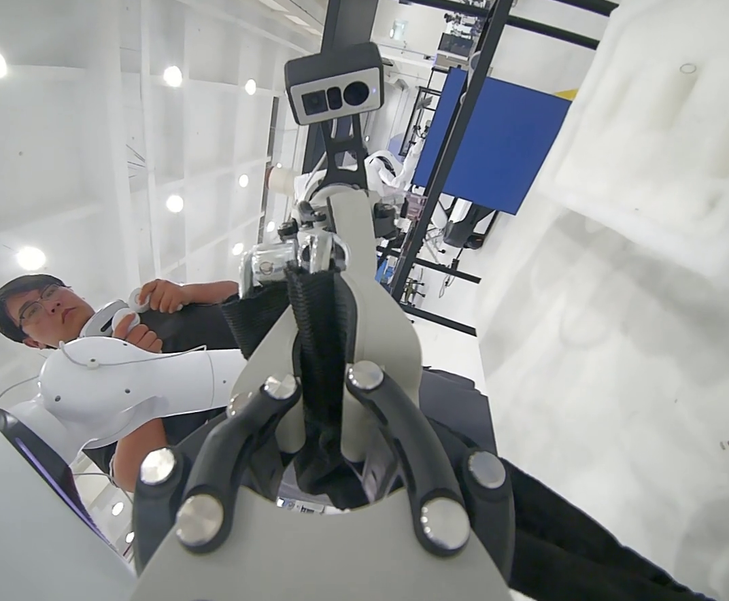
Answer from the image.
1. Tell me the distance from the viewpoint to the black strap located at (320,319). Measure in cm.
About 10.4 cm.
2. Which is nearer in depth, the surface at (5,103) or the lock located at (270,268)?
The lock located at (270,268).
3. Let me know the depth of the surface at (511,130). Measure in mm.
About 1768 mm.
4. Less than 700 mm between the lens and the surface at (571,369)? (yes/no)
Yes.
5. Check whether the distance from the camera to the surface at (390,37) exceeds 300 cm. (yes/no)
Yes.
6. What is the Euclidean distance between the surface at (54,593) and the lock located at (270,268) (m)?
About 0.326 m.
